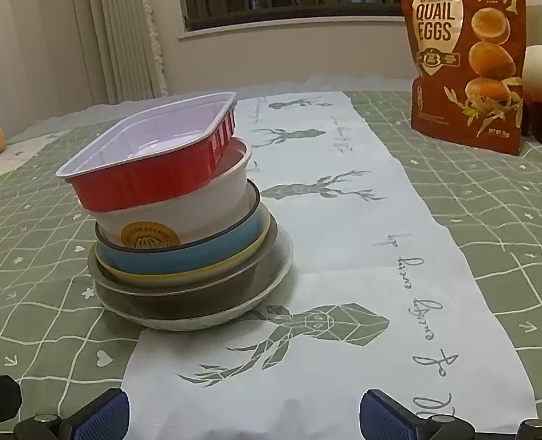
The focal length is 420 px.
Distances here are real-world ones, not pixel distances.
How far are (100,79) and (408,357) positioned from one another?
8.352ft

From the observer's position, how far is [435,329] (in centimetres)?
30.9

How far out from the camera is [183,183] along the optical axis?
27.9cm

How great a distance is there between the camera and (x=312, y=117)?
954mm

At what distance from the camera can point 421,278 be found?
0.372 meters

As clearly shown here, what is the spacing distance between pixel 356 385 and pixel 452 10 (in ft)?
2.440

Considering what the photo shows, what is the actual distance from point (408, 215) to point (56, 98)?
81.13 inches

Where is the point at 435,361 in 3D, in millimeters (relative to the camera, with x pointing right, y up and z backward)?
(120, -97, -280)

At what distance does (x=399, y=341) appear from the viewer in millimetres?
302

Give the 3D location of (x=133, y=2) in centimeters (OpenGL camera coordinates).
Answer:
(-76.0, 130.1, -218.0)

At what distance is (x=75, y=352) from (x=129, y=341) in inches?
1.97

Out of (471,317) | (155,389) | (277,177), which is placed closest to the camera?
(155,389)

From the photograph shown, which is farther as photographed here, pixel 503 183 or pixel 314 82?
pixel 314 82

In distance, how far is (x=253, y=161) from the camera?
723 millimetres

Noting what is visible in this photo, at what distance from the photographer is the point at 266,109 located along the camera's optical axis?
1083mm

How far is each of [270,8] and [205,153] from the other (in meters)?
2.358

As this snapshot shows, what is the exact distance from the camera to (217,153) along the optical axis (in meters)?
0.296

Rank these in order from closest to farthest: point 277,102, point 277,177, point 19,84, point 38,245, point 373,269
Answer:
point 373,269, point 38,245, point 277,177, point 277,102, point 19,84

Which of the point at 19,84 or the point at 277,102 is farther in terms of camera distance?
the point at 19,84

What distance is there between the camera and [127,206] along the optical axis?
28.4 centimetres

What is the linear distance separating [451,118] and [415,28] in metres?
0.204

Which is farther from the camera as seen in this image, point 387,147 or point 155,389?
point 387,147

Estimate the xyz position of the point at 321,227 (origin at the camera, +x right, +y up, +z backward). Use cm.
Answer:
(5.6, -0.8, -48.2)
